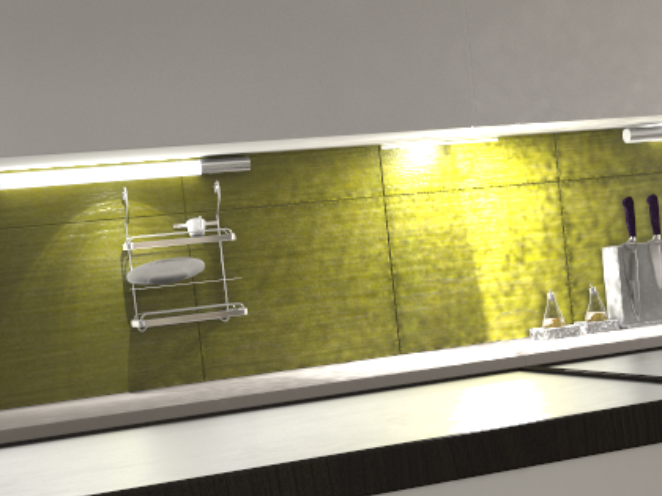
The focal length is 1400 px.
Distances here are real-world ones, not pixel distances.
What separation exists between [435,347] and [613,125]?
2.52 ft

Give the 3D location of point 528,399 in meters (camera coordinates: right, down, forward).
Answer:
(0.28, 0.22, 1.99)

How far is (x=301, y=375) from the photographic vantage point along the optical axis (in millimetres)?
3321

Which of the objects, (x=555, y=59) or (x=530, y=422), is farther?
(x=555, y=59)

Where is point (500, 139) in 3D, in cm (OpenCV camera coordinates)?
(45, -29, 374)

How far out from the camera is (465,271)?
3.69 m

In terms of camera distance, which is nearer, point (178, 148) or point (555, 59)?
point (178, 148)

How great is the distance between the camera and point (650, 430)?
176 centimetres

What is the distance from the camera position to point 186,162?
11.2 feet

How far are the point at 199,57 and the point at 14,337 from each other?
0.78 metres

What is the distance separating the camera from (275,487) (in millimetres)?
1583

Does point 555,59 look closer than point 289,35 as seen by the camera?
No

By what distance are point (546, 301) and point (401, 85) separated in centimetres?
83

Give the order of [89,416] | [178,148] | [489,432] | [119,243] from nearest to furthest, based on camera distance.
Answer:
[489,432] → [89,416] → [178,148] → [119,243]

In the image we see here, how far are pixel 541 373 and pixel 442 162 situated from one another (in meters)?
1.43

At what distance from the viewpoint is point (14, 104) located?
2.98 m

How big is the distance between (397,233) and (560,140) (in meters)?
0.55

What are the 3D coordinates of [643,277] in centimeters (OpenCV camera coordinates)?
(84, 8, 371)

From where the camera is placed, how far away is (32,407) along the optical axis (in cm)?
326

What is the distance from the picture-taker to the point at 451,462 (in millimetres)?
1661

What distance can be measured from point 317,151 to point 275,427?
65.0 inches

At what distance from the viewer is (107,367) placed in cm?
336

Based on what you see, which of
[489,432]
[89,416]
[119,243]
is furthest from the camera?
[119,243]
